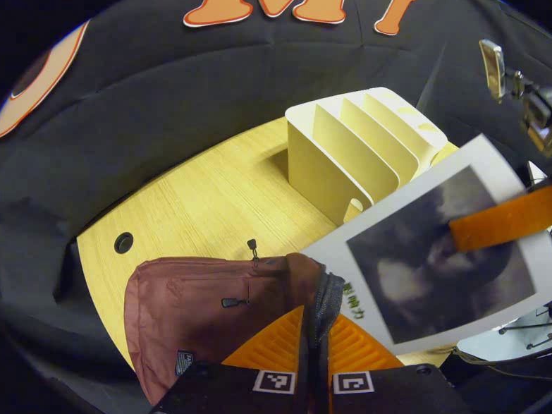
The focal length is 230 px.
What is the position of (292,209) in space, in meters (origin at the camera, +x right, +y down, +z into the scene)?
(0.034, 0.005, 0.469)

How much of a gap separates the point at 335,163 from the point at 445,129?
1.14 m

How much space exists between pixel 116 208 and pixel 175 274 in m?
0.36

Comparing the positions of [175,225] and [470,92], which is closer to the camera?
[175,225]

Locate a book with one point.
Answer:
(443, 275)

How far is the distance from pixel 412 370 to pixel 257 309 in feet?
0.79

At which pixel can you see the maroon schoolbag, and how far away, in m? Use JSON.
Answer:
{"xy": [197, 310], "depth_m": 0.263}

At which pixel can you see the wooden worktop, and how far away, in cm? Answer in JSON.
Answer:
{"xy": [211, 204], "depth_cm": 48.3}

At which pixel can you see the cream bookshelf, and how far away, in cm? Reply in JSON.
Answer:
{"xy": [362, 148], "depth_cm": 37.5}

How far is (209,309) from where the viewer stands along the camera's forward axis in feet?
0.87

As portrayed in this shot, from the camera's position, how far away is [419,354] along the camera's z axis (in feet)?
0.86

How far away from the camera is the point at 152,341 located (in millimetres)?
225

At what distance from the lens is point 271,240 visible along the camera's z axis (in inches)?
16.73

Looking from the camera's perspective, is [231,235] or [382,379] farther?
[231,235]

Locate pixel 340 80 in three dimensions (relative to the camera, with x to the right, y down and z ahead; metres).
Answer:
(0.183, -0.460, 0.591)

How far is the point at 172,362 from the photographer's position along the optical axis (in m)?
0.21

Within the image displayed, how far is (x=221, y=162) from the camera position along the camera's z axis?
0.56 metres

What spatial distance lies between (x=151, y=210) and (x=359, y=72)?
761mm

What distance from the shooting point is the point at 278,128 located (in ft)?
2.12

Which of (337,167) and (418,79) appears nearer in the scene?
(337,167)

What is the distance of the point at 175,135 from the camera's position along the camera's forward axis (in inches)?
17.55
